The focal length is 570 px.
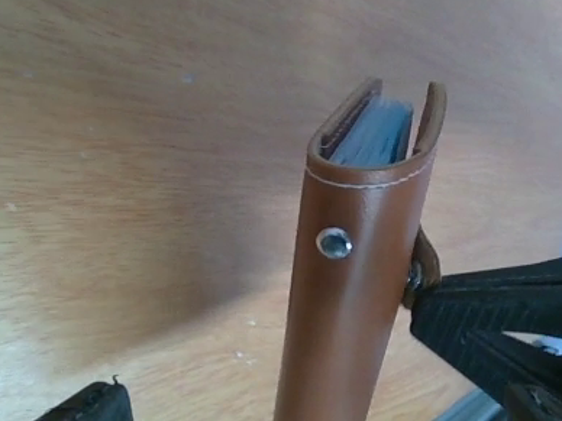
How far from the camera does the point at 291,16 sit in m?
0.218

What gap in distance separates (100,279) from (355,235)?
0.284ft

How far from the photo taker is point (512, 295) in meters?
0.151

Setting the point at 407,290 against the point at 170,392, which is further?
the point at 170,392

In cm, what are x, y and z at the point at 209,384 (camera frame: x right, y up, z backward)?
(-2.6, -6.4, -21.1)

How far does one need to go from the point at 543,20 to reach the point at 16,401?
500 millimetres

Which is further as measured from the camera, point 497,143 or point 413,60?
point 497,143

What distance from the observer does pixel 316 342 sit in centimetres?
13.0

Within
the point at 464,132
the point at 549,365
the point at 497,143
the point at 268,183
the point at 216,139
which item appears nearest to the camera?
the point at 549,365

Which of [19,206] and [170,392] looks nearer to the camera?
[19,206]

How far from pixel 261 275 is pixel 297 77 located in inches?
3.15

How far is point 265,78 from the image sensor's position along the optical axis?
0.694ft

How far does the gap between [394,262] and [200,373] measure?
10.8 centimetres

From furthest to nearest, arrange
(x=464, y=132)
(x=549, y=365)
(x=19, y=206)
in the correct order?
(x=464, y=132)
(x=549, y=365)
(x=19, y=206)

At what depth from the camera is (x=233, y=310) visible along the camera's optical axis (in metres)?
0.216

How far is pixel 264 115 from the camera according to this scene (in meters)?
0.214

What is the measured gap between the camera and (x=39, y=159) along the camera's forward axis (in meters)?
0.148

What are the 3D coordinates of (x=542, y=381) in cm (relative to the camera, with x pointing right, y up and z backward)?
(8.0, -5.2, -16.7)

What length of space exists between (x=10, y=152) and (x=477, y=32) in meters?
0.316

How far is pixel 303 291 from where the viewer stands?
0.415 ft

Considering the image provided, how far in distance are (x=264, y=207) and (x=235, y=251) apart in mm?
22

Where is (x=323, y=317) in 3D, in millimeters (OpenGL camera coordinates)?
(10, -24, -126)

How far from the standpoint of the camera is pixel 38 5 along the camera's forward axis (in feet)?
0.465
